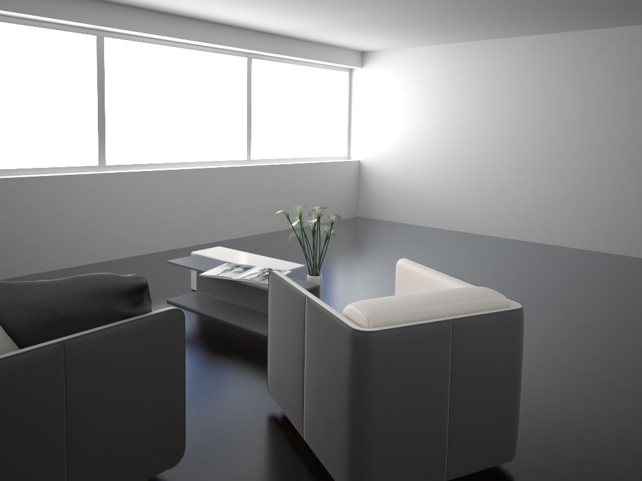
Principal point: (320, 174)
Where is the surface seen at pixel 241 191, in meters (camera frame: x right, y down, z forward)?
(-0.96, 0.21, 6.68)

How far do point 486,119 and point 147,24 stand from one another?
13.9 feet

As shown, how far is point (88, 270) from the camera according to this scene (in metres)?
5.05

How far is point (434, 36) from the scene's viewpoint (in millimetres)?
6836

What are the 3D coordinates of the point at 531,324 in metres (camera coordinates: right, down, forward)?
(1.46, 1.05, 3.83)

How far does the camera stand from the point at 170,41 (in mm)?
6036

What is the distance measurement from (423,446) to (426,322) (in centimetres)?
45

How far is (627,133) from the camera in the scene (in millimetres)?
6013

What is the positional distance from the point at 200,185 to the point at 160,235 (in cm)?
72

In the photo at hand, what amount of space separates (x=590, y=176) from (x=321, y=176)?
3402mm

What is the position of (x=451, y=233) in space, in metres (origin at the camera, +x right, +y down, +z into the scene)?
(1.71, 0.77, 7.24)

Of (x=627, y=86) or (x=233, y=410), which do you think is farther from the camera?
(x=627, y=86)

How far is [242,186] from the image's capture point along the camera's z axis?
6681 mm

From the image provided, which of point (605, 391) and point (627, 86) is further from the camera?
point (627, 86)

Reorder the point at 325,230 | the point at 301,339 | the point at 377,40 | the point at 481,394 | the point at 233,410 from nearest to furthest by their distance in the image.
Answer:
the point at 481,394
the point at 301,339
the point at 233,410
the point at 325,230
the point at 377,40

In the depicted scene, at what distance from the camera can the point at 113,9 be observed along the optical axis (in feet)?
17.4

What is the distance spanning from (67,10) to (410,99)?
4.54 meters

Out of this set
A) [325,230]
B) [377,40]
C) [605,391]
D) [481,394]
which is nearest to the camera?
[481,394]

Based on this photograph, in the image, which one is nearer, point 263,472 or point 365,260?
point 263,472

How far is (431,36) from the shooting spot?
22.3ft

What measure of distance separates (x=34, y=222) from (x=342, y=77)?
5.05 m

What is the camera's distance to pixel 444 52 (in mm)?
7405

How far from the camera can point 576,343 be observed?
3.50 meters
